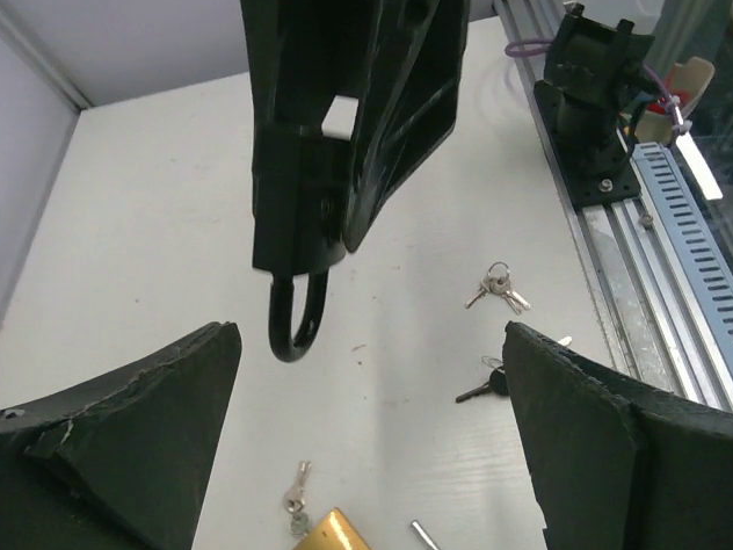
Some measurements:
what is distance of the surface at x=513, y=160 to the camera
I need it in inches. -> About 21 in.
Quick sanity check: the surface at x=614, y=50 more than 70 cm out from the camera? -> Nope.
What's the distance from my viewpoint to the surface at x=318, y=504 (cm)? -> About 40 cm.
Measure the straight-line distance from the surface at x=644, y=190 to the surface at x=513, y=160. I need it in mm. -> About 143 mm.
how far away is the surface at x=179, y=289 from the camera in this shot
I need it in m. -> About 0.55 m.
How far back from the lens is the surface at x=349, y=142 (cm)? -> About 15 cm.
